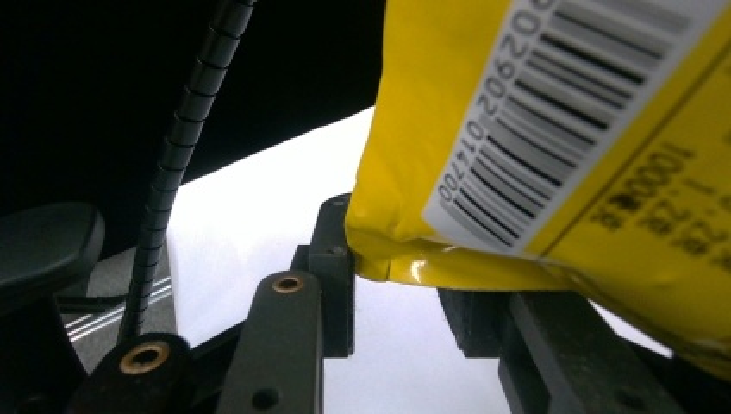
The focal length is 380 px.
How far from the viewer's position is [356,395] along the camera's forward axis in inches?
8.18

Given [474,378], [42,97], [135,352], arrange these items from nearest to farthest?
[135,352] → [474,378] → [42,97]

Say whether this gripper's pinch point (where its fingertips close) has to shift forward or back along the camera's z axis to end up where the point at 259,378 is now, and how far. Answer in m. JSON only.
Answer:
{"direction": "back", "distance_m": 0.061}

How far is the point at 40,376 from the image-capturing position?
270 mm

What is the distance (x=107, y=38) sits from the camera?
0.77m

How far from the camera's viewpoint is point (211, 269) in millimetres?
299

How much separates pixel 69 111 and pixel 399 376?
37.72 inches

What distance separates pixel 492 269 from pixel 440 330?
0.558 feet

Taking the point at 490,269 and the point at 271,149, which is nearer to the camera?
the point at 490,269

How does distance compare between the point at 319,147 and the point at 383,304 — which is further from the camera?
the point at 319,147

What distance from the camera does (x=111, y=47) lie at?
0.78 metres

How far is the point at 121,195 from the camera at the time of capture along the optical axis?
3.297 feet

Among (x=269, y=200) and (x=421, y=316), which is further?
(x=269, y=200)

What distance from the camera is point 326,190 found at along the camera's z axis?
13.38 inches

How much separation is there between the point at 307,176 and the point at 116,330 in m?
1.12

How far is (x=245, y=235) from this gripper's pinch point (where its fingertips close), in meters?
0.23

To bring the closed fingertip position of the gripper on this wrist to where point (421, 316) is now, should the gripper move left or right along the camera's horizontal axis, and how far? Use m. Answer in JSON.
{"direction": "right", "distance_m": 0.027}

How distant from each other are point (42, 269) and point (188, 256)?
0.10m

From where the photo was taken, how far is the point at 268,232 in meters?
0.32

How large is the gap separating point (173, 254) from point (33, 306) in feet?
0.31

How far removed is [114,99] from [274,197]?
0.73 m

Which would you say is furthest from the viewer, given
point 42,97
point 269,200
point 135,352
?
point 42,97

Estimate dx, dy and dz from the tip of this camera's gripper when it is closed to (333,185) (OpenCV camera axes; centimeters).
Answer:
(-3.7, -2.6, 23.1)

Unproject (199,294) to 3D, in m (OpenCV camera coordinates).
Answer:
(-0.126, 0.067, 0.284)

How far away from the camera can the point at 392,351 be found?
222mm

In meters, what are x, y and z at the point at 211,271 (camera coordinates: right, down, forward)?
(-0.122, 0.052, 0.298)

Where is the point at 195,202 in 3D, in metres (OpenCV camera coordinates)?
(-0.166, -0.004, 0.367)
